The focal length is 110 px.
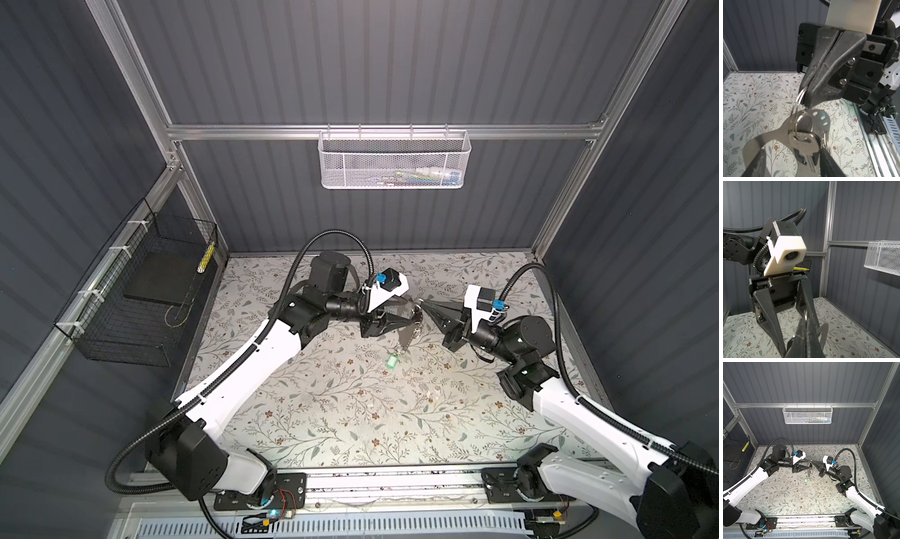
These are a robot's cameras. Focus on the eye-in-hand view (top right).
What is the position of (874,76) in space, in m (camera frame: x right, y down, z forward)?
(0.067, -0.012, 0.136)

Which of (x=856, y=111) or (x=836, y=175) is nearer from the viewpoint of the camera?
(x=836, y=175)

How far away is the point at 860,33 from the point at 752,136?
0.454m

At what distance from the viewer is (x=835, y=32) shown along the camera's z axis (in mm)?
113

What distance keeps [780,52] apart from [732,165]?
56.2 centimetres

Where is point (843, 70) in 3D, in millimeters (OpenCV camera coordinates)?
(32, -18, 124)

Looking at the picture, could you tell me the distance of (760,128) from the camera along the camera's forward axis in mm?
421

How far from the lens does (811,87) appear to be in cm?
8.0

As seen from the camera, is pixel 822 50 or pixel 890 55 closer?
pixel 822 50

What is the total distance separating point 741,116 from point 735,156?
16.1 cm

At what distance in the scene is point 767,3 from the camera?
49.3cm

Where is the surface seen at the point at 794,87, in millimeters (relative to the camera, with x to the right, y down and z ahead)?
(-96, -3, 586)

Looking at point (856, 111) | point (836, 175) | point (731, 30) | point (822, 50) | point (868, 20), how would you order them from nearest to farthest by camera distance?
point (836, 175) → point (822, 50) → point (868, 20) → point (856, 111) → point (731, 30)

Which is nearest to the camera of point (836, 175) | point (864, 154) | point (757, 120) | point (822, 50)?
point (836, 175)

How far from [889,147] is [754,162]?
0.480 meters

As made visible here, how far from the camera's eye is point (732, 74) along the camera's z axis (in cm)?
63.2

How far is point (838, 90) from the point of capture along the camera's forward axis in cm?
12.8

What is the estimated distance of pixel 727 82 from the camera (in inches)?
23.02

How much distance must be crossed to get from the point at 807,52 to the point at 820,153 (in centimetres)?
11.6

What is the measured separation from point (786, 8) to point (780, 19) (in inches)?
2.07

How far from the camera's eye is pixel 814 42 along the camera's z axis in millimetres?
137

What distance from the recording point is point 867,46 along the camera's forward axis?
0.131 m

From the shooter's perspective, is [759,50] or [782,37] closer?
[782,37]
